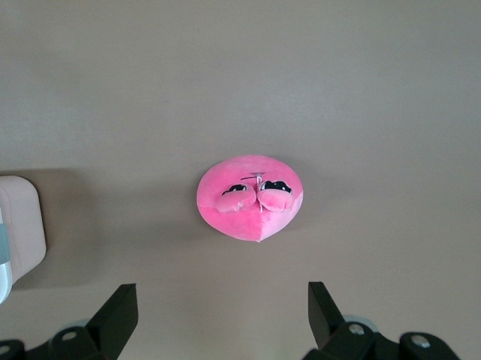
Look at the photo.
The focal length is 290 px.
Q: Determine, in the wrist camera frame, whether the TCP must shift up or down to point straight at the toy at (x=249, y=194).
A: up
Q: How far past the fingertips, in the pointing direction, is the toy at (x=249, y=194) (centimeters)? No need to be exact. Leave out the unit.
A: 25
Q: Am I to the right of the toy at (x=249, y=194), meaning I should slide left? Answer yes or no.
A: no
